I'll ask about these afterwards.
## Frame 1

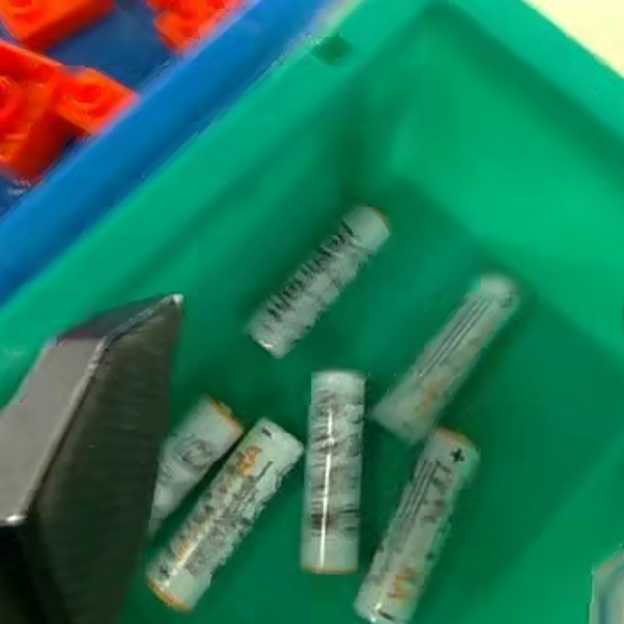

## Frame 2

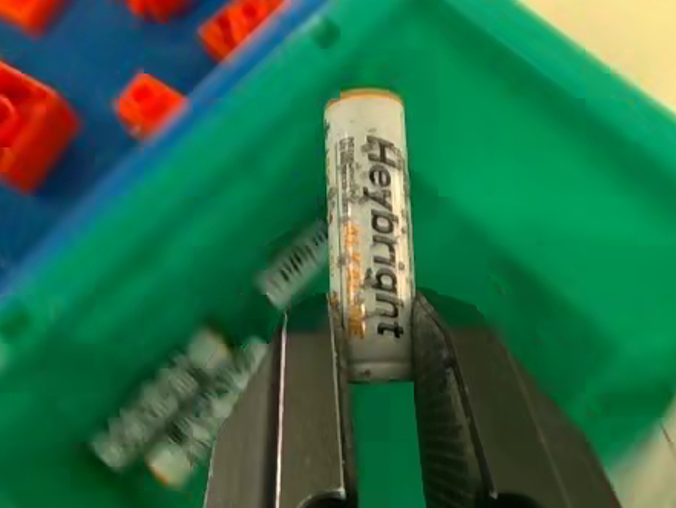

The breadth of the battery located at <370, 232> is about 0.5 inches.
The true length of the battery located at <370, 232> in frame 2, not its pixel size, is 2.0 inches.
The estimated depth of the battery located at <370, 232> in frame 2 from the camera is 4.0 inches.
